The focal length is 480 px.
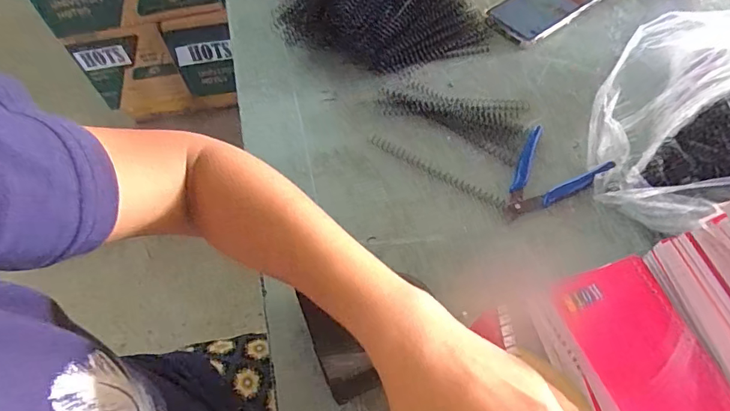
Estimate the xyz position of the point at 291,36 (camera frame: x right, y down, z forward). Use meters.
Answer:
(-0.093, -0.213, 0.601)

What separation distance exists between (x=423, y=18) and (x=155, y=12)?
1090 millimetres

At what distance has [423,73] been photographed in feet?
1.88

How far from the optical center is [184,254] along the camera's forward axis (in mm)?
1446

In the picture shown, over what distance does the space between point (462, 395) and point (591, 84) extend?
46.8cm

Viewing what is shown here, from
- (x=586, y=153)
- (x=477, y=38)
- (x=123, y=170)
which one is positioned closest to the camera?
(x=123, y=170)

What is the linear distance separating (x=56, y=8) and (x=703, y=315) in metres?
1.66

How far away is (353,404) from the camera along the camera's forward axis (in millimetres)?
380

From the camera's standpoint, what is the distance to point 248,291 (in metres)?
1.45

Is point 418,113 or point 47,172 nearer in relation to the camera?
point 47,172

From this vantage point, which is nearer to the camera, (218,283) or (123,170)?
(123,170)

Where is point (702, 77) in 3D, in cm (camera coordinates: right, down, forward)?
(34.7, -13.1, 49.0)

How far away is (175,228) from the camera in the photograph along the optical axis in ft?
1.19

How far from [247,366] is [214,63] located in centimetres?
122.4

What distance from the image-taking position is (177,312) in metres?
1.42

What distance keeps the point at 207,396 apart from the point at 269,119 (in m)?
0.32

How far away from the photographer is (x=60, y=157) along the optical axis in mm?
258

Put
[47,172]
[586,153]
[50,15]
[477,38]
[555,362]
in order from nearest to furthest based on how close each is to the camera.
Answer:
[47,172], [555,362], [586,153], [477,38], [50,15]

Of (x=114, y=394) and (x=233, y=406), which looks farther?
(x=233, y=406)

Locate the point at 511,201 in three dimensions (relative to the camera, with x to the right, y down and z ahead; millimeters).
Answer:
(144, -4, 470)

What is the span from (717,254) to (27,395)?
0.41m

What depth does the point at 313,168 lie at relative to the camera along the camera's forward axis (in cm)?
50.8

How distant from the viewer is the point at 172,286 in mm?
1438
